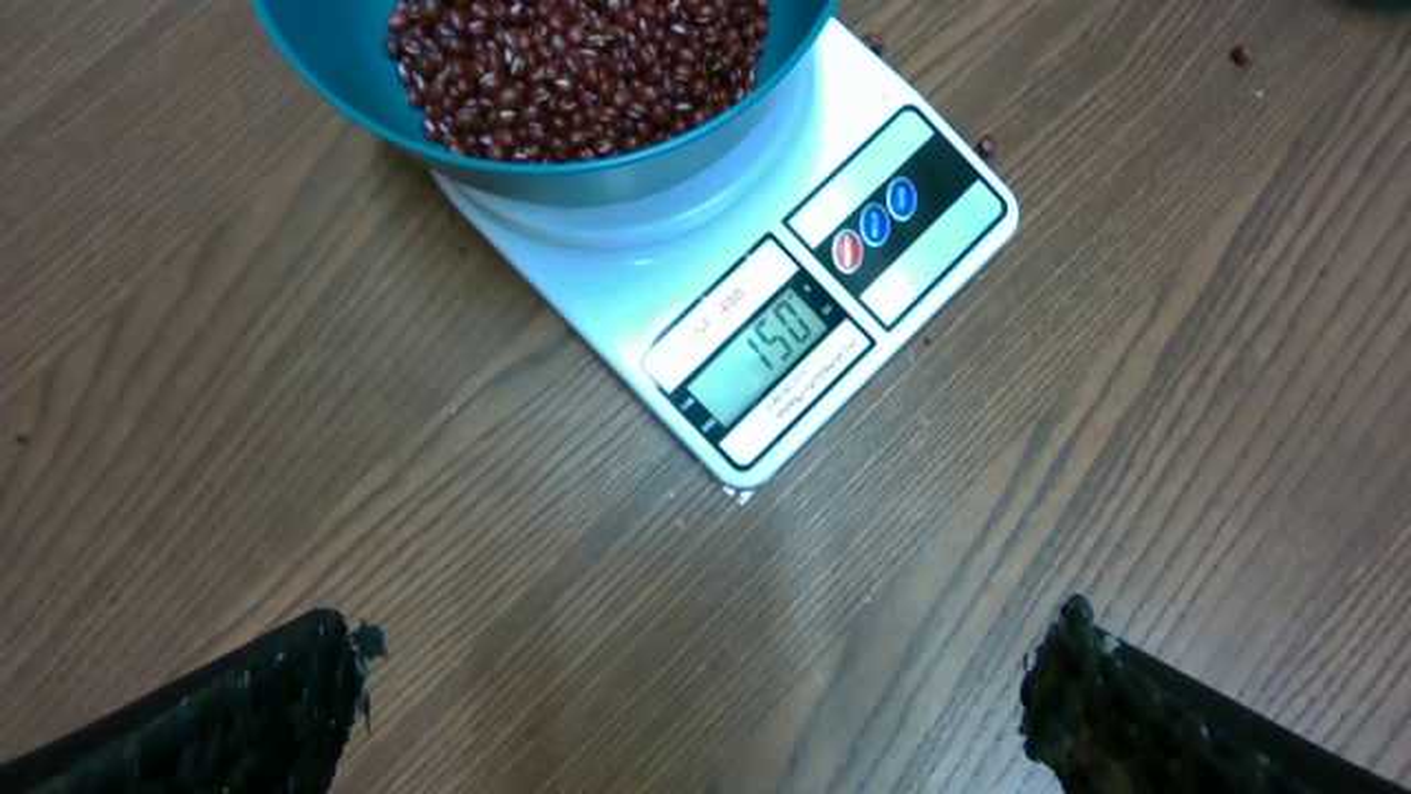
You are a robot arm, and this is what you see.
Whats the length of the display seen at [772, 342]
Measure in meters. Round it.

0.05 meters

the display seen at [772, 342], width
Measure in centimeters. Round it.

2 centimeters

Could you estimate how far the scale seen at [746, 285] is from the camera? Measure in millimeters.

255 millimeters

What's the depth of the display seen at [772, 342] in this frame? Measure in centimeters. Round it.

25 centimeters

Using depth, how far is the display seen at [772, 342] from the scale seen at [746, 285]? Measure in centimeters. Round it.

2 centimeters

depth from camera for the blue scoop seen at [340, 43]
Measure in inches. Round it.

8 inches

